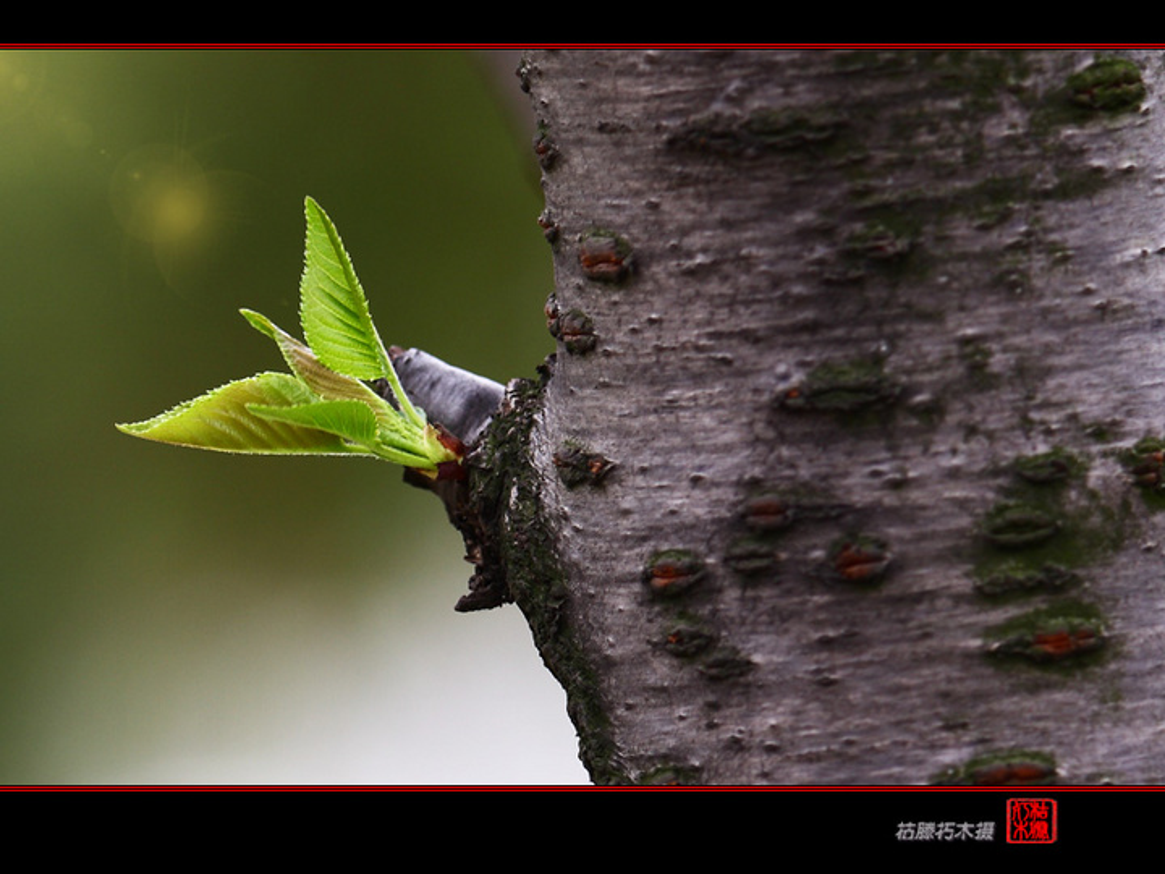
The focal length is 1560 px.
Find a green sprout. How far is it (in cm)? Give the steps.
Pixel: (314, 382)
Endpoints: (120, 428), (392, 366)
Size in pixels = sqrt((392 - 120)^2 + (428 - 366)^2) = 279 px
True size ≈ 4.0 cm
Depth = focal length * true size / size in pixels = 1560 * 4.0 / 279 = 22.4 cm
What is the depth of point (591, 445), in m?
0.200
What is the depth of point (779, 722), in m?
0.189
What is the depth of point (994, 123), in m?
0.180
